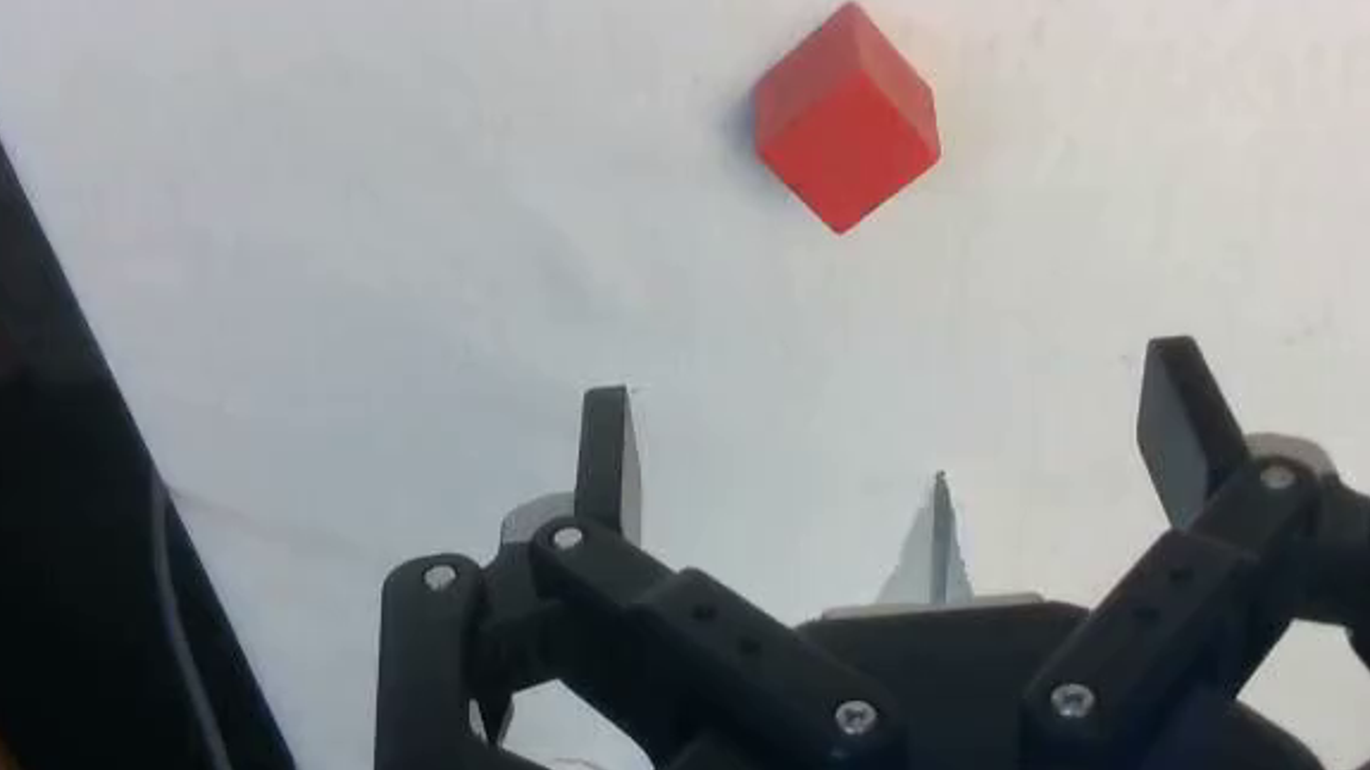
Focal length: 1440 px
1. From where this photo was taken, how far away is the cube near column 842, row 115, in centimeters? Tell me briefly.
In camera coordinates, the cube near column 842, row 115 has a depth of 51.0 cm.
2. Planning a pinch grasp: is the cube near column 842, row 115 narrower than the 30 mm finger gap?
No.
